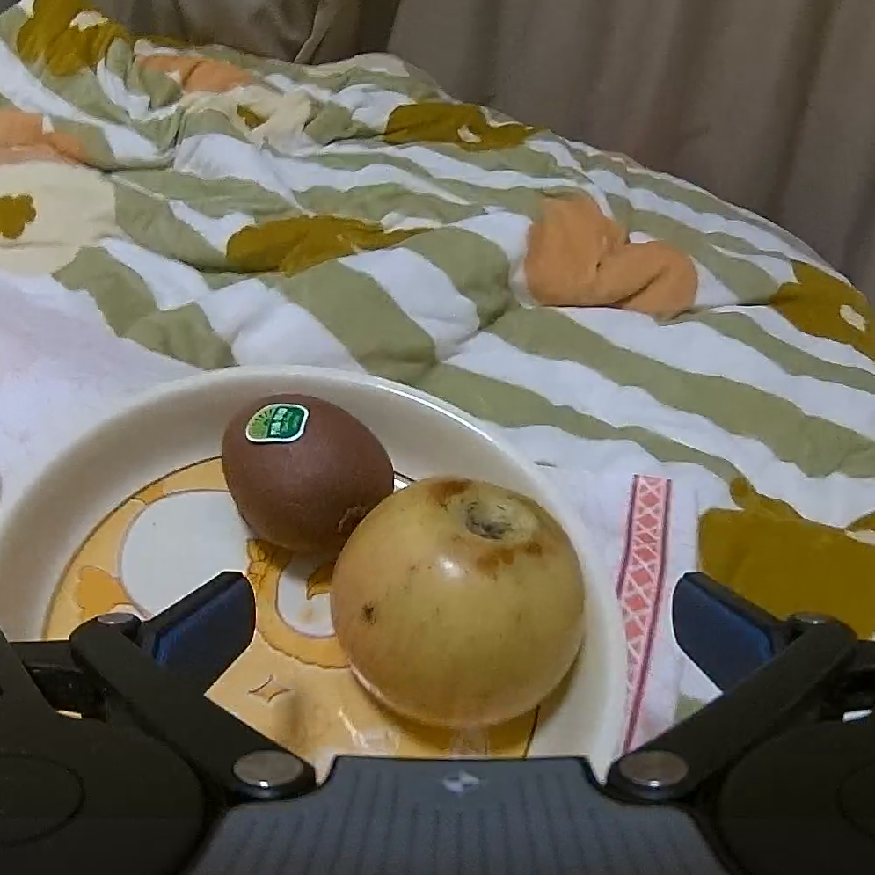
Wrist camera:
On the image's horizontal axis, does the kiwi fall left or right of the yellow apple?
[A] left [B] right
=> [A]
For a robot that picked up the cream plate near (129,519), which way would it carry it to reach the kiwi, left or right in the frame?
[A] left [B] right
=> [B]
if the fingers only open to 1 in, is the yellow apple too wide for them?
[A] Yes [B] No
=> [A]
